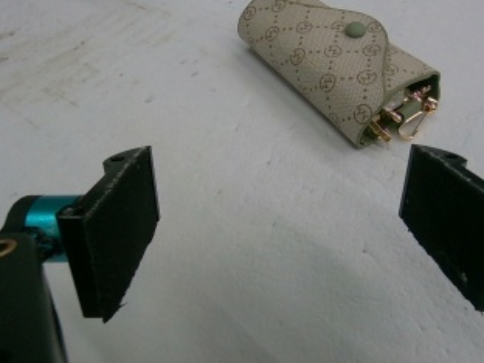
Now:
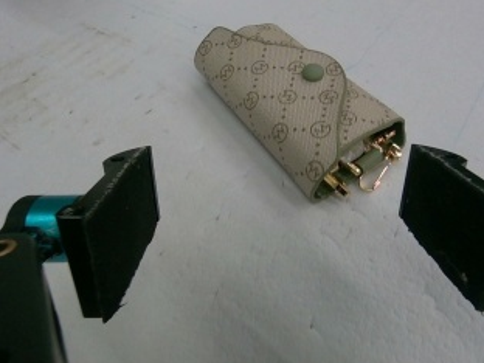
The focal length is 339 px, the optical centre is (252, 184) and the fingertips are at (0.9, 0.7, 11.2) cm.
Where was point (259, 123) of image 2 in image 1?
[306, 76]
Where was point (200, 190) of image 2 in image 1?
[250, 139]
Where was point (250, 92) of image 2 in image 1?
[296, 49]
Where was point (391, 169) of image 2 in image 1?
[427, 122]
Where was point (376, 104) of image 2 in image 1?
[413, 59]
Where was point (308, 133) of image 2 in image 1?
[355, 81]
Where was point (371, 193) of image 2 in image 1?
[410, 141]
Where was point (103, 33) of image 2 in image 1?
[143, 8]
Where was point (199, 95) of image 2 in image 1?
[240, 59]
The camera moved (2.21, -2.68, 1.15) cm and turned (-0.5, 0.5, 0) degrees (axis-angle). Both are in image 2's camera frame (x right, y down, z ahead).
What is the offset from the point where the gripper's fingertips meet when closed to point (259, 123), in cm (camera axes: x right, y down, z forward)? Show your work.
Same point in image 1: (306, 76)
Lens distortion: small
With the camera's turn undone = (306, 76) rotated by (0.5, -0.5, 0) degrees = (303, 73)
Shift in y = 73 - 123 = -50 px
Pixels from centre = 73 - 184 = -111 px
Depth = (focal length * move down - pixels from centre * move ahead) / shift = (339 * (-2.68) - (-111) * 1.15) / (-50) = (-908.52 - (-127.65)) / (-50) = -780.87 / (-50) = 15.6 cm
Right of the camera = (x - centre x) * depth / focal length = (259 - 252) * 15.6 / 339 = 0.3 cm
Down from the camera = (y - centre y) * depth / focal length = (123 - 184) * 15.6 / 339 = -2.8 cm
From the fingertips = (right, down, depth) - fingertips = (0.3, -2.8, 15.6) - (0.9, 0.7, 11.2) = (-0.6, -3.5, 4.4) cm
Between the fingers? no
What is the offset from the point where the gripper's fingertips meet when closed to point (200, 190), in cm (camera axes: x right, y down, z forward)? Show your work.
Same point in image 1: (250, 139)
Lens distortion: small
With the camera's turn undone = (250, 139) rotated by (0.5, -0.5, 0) degrees = (247, 136)
Shift in y = 136 - 190 = -54 px
Pixels from centre = 136 - 184 = -48 px
Depth = (focal length * move down - pixels from centre * move ahead) / shift = (339 * (-2.68) - (-48) * 1.15) / (-54) = (-908.52 - (-55.2)) / (-54) = -853.32 / (-54) = 15.8 cm
Right of the camera = (x - centre x) * depth / focal length = (200 - 252) * 15.8 / 339 = -2.4 cm
Down from the camera = (y - centre y) * depth / focal length = (190 - 184) * 15.8 / 339 = 0.3 cm
From the fingertips = (right, down, depth) - fingertips = (-2.4, 0.3, 15.8) - (0.9, 0.7, 11.2) = (-3.3, -0.4, 4.6) cm
Between the fingers? no
